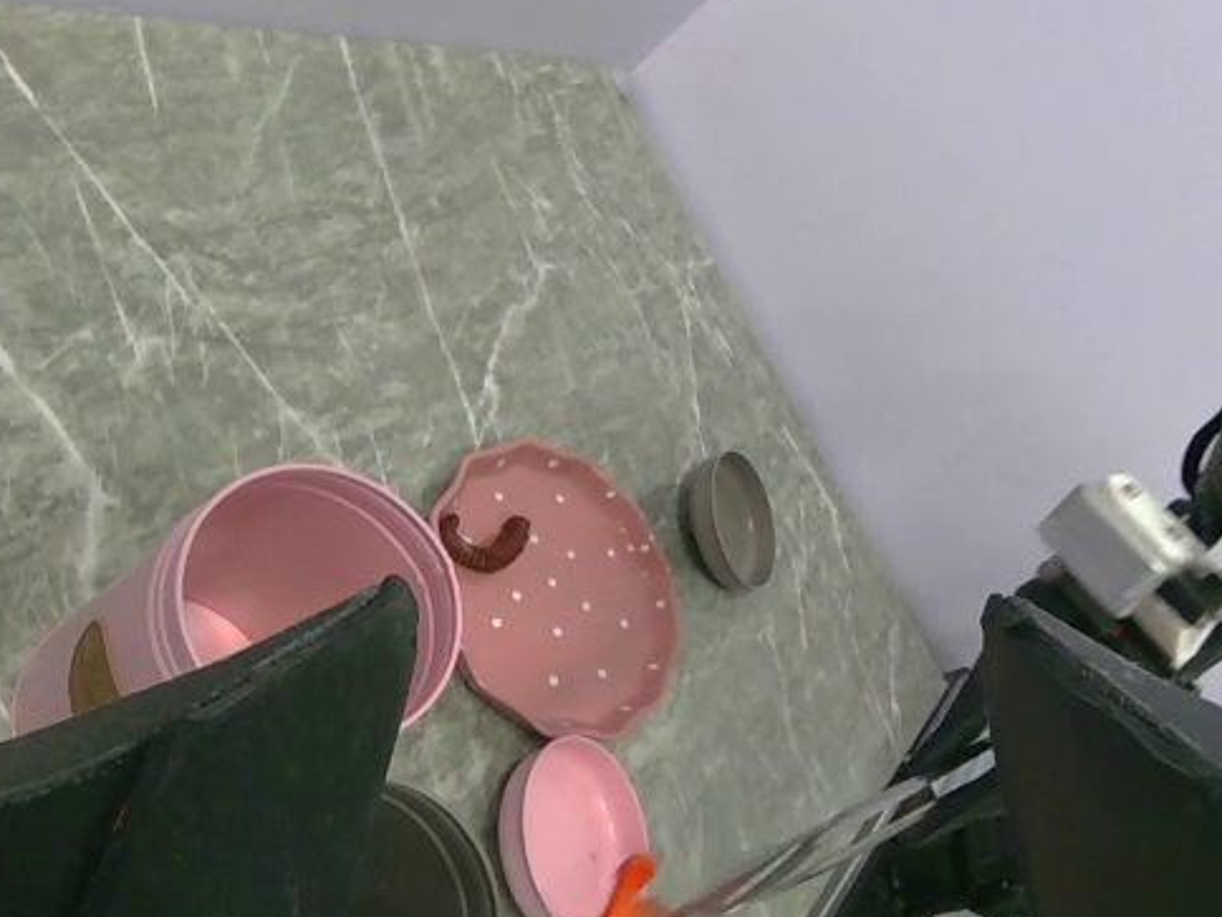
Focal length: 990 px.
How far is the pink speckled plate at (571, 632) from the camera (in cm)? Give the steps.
Physical size ≈ 19.2 cm
Edge pixels: (528, 442), (593, 736)
Apparent size = sqrt((593 - 528)^2 + (736 - 442)^2) = 301 px
Distance from the camera = focal length * physical size / apparent size = 990 * 19.2 / 301 = 63.1 cm
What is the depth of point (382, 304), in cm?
62.2
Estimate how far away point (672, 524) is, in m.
0.76
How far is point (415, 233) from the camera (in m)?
0.67
